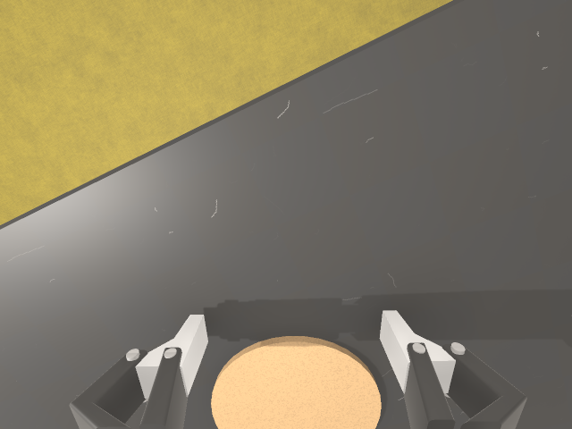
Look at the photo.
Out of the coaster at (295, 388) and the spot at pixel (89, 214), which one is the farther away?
The coaster at (295, 388)

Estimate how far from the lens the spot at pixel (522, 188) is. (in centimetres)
11.2cm

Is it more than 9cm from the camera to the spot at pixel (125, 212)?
Yes

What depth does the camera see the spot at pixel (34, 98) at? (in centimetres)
76.1cm

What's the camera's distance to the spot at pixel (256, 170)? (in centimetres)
11.2cm

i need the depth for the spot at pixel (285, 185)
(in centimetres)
11.3cm

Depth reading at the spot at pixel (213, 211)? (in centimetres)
11.8cm

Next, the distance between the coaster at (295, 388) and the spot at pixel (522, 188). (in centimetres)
14.5cm

